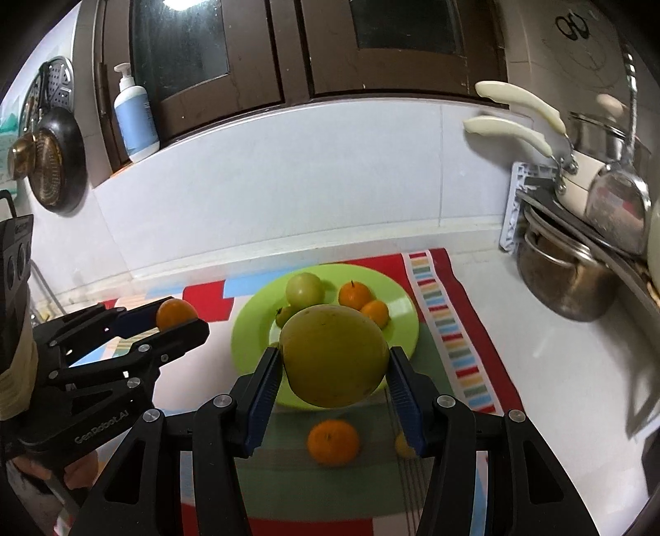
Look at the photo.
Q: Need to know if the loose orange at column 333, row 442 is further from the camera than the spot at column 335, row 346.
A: yep
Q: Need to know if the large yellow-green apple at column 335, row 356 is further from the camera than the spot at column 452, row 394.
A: nope
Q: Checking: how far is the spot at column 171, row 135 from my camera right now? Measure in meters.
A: approximately 0.315 meters
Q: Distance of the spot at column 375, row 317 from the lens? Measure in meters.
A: approximately 0.275 meters
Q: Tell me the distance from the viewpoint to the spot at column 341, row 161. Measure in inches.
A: approximately 12.5 inches
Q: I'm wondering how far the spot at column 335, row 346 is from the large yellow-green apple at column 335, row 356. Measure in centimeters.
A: approximately 0.4 centimeters
